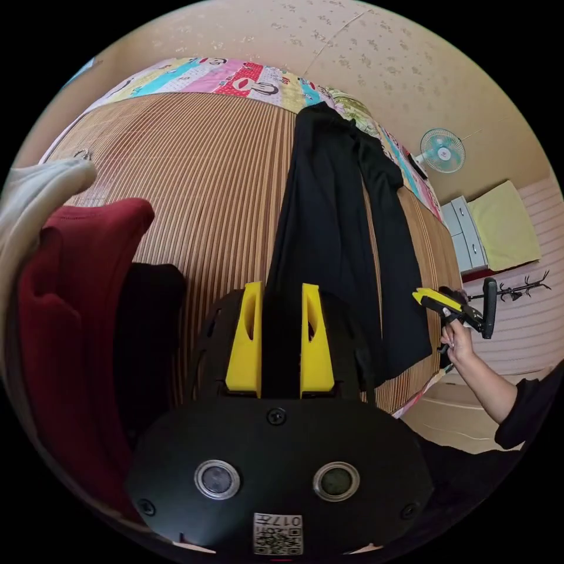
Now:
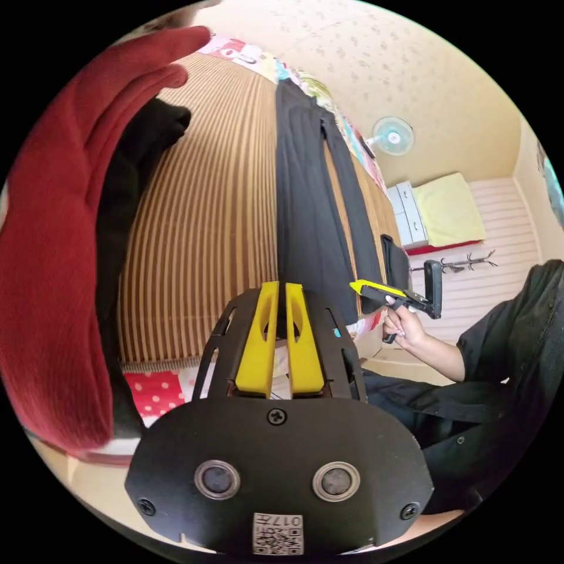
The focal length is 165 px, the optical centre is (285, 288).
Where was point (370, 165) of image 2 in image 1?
[423, 189]
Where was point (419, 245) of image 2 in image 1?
[478, 270]
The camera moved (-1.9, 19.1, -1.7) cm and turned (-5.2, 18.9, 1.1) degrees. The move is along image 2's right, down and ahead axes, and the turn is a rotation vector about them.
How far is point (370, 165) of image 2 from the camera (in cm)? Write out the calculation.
In image 1: (423, 189)
Lens distortion: too large to triangulate
Depth by eye ≈ 88.5 cm
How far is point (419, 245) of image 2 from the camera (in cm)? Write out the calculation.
In image 1: (478, 270)
Lens distortion: too large to triangulate
Depth by eye ≈ 166.6 cm
